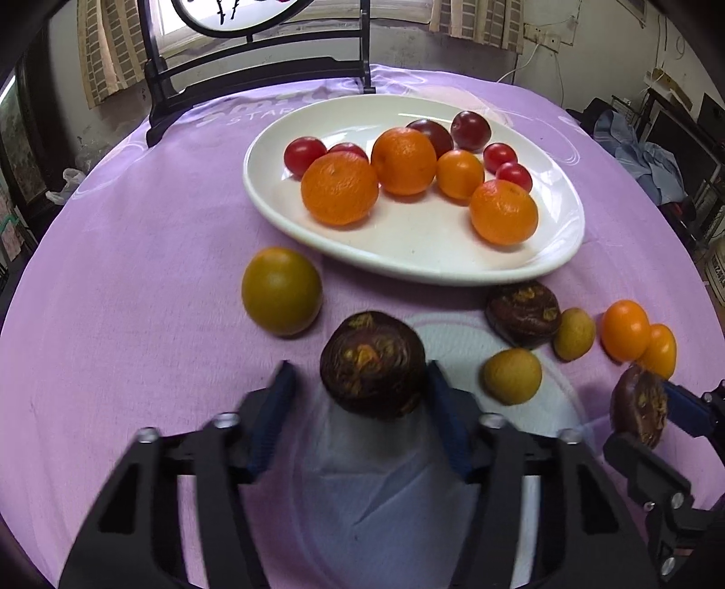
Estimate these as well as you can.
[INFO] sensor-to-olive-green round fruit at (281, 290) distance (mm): 112
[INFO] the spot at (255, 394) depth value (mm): 90
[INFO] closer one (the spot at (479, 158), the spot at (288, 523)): spot at (288, 523)
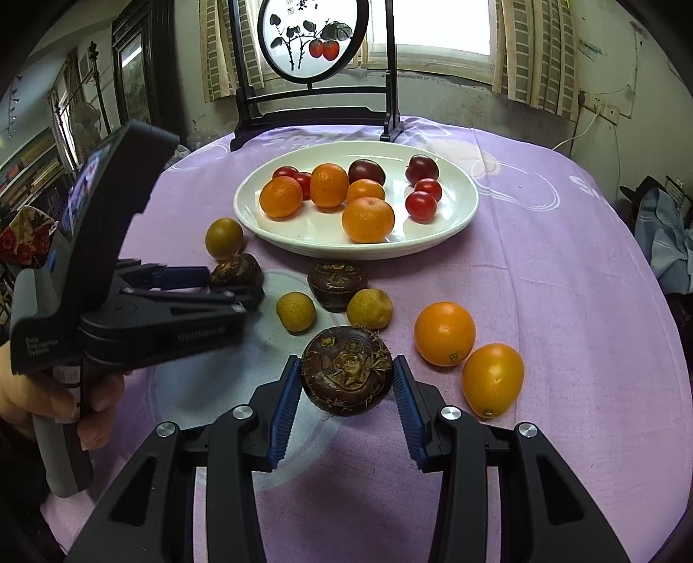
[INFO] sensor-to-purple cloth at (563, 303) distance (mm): 171
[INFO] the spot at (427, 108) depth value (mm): 855
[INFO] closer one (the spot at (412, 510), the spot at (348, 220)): spot at (412, 510)
